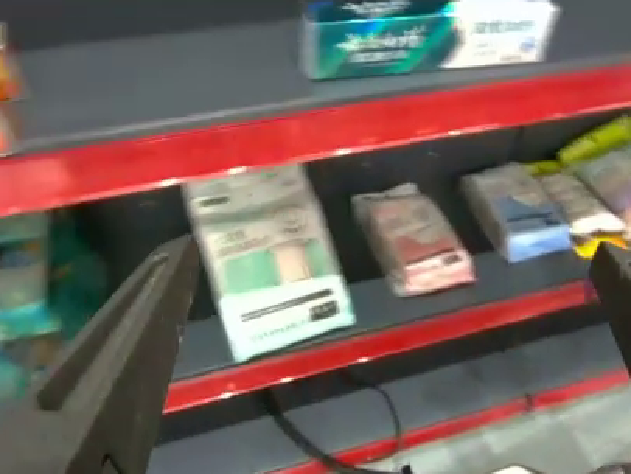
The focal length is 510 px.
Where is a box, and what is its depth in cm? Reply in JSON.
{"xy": [439, 31], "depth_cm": 41.9}
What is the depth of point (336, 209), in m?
0.87
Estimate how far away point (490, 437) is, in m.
1.17
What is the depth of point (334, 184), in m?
0.87
